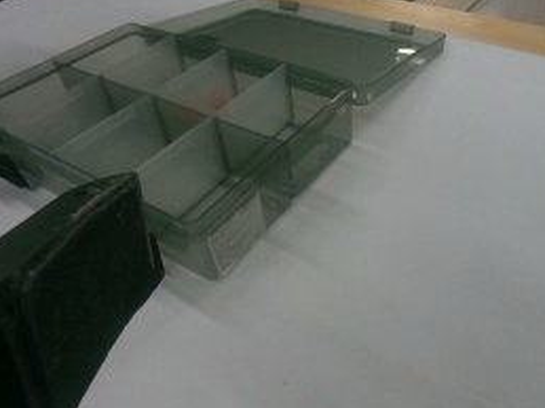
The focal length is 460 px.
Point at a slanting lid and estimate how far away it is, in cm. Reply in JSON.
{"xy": [366, 51], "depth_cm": 36.7}
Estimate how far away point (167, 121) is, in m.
0.265
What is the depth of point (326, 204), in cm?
25.1
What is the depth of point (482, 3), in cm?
215.6
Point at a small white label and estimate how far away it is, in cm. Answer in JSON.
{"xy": [237, 233], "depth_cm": 21.2}
